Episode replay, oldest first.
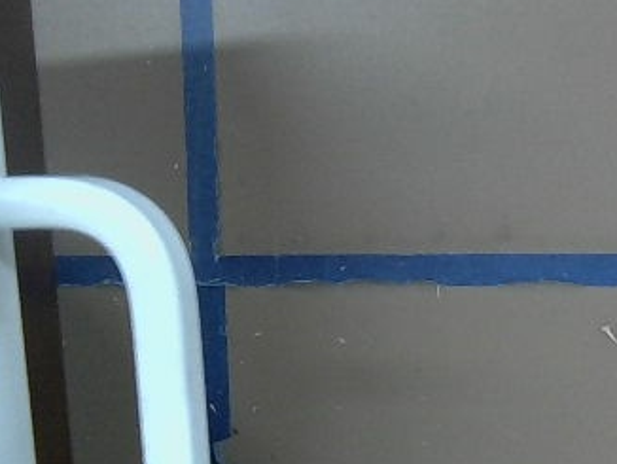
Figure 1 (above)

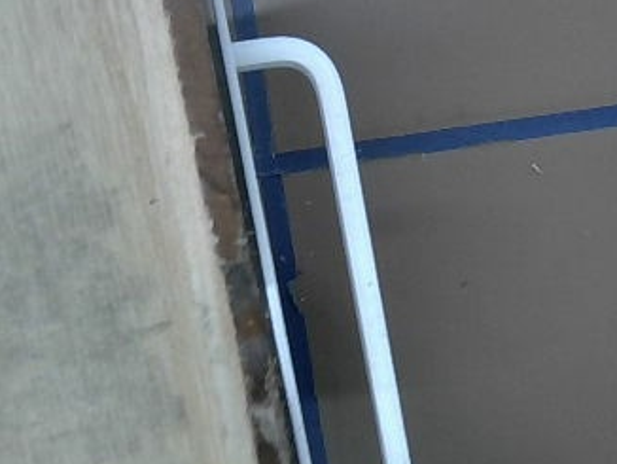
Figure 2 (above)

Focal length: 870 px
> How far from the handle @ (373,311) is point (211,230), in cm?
6.6 cm or so.
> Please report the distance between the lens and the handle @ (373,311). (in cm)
I'd estimate 27.6 cm.
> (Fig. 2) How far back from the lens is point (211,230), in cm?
Point (211,230) sits about 23.7 cm away.
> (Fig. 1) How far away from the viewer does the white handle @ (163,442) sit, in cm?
Roughly 13.6 cm from the viewpoint.
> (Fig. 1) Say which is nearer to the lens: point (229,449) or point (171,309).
Point (171,309) is closer.
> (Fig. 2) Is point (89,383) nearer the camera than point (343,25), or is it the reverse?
That's point (89,383).
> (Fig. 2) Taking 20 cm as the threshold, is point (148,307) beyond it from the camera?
Yep
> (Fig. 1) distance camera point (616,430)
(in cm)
I'd say 25.7 cm.
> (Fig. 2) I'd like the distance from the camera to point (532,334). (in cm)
40.6 cm or so.
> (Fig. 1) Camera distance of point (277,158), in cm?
It's 27.0 cm away.
